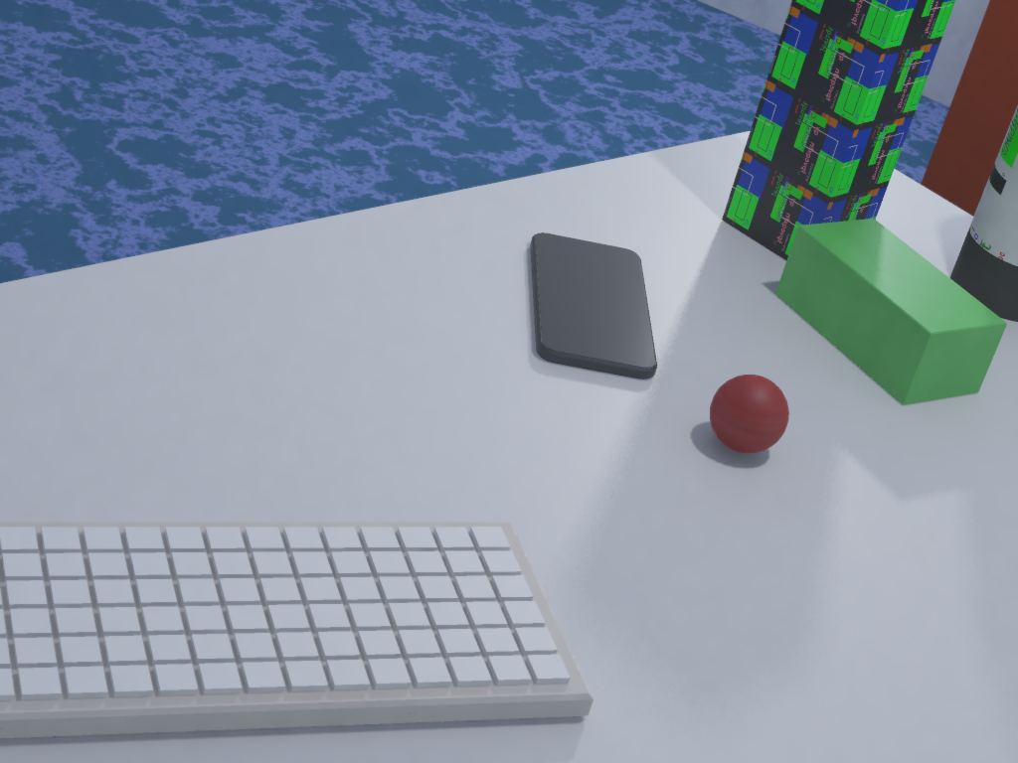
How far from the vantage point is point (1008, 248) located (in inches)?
52.33

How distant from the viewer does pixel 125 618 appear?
2.838ft

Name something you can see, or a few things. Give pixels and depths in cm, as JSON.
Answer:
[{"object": "ball", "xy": [749, 413], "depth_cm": 110.1}]

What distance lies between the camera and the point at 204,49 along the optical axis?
3.083 m

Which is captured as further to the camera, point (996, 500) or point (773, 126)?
point (773, 126)

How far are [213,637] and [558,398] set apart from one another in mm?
325

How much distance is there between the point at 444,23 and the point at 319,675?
2.641 metres

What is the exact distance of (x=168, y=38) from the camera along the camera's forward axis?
3087 millimetres

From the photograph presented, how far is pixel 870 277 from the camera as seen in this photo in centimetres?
123.5

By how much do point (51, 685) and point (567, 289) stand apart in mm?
501

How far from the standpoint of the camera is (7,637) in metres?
0.842

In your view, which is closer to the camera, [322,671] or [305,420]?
[322,671]

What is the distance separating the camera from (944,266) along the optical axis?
1.400 metres

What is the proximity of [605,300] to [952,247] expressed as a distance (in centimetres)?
33.4

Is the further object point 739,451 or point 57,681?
point 739,451

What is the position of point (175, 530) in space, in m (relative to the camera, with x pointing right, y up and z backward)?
(-0.156, -0.069, -0.925)

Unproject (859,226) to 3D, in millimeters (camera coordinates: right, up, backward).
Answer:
(229, 102, -1296)

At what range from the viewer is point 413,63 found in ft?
10.571
